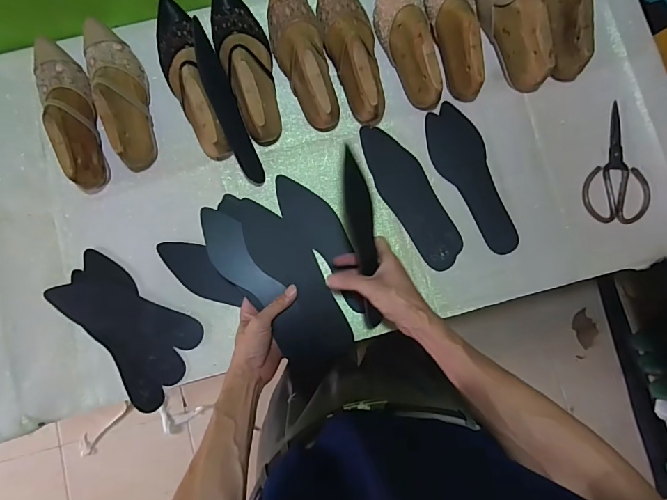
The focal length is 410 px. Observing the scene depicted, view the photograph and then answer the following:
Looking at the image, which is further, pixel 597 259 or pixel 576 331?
pixel 576 331

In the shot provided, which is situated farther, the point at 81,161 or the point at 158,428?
the point at 158,428

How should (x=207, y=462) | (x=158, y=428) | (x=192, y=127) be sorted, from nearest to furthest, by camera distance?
(x=207, y=462), (x=192, y=127), (x=158, y=428)

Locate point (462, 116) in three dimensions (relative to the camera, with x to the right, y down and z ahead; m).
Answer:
(0.225, -0.234, 0.705)

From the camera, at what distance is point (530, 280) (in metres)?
0.694

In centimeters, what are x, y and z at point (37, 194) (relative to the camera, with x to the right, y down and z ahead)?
(-49.9, -9.4, 67.3)

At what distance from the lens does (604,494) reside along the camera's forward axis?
1.168 feet

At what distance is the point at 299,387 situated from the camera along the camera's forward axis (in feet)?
2.203

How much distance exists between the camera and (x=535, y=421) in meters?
0.409

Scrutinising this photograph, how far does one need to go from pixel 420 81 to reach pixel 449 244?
27.0 centimetres

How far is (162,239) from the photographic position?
671mm

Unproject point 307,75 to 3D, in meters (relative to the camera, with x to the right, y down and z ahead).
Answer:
(-0.040, -0.265, 0.605)

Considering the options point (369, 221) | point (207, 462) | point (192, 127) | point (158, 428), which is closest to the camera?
point (207, 462)

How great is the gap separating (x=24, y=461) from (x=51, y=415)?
1134mm

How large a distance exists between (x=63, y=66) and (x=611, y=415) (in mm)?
1873

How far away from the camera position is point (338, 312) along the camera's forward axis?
0.610 meters

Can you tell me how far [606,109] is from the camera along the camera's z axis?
2.345 ft

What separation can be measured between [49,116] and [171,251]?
26.3cm

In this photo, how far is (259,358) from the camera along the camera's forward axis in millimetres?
556

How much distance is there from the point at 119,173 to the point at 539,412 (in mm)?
687

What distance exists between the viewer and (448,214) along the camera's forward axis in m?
0.691

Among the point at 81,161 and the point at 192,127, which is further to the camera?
the point at 192,127

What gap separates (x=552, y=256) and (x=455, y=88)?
32.9 cm
